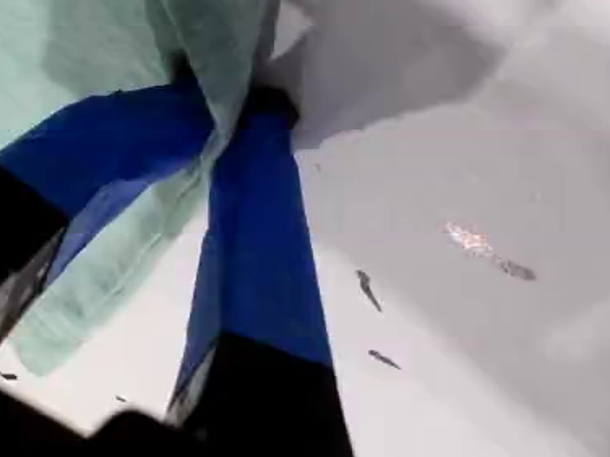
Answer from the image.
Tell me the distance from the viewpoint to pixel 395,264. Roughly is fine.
Roughly 19 cm.

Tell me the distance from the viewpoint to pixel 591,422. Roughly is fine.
Roughly 19 cm.

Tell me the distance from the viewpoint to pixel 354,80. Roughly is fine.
Roughly 16 cm.

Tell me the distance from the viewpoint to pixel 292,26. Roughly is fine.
Roughly 16 cm.

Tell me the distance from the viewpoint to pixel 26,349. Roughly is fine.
Roughly 26 cm.

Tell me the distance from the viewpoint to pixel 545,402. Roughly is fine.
Roughly 19 cm.

